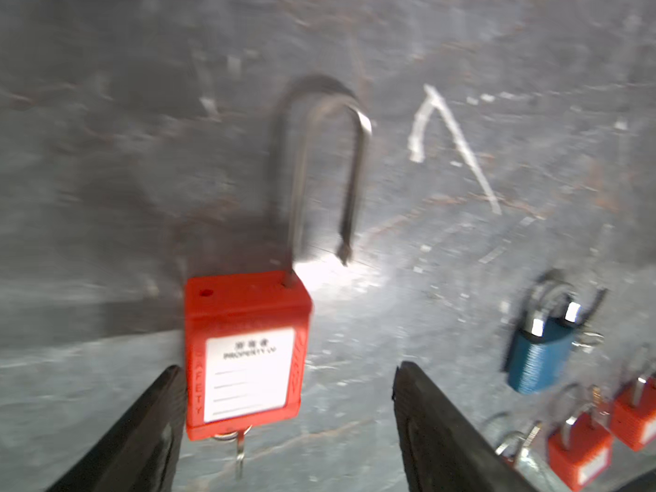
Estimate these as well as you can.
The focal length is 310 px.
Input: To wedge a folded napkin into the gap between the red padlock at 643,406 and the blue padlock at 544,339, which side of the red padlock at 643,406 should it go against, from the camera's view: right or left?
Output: left
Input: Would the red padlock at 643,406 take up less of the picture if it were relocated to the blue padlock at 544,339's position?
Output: no
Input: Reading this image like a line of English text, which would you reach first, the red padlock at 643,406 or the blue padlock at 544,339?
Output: the blue padlock
